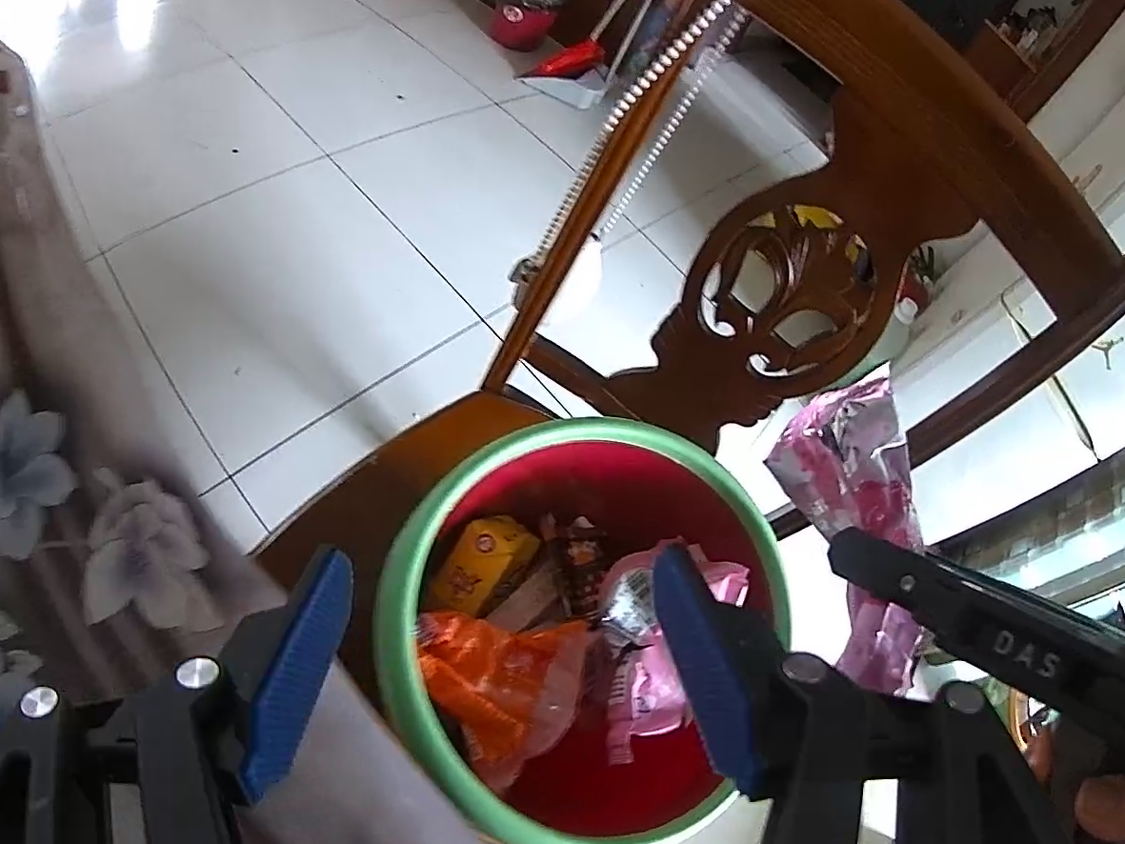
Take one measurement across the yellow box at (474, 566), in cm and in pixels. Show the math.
True size ≈ 4.5 cm
Edges: (451, 550), (506, 590)
Size in pixels = sqrt((506 - 451)^2 + (590 - 550)^2) = 68 px
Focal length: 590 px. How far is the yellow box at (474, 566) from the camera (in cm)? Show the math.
Distance = focal length * true size / size in pixels = 590 * 4.5 / 68 = 39.0 cm
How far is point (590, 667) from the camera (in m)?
0.32
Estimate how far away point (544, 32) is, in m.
1.78
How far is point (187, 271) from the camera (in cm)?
105.6
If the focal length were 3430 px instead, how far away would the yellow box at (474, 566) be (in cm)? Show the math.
Distance = focal length * true size / size in pixels = 3430 * 4.5 / 68 = 227.0 cm
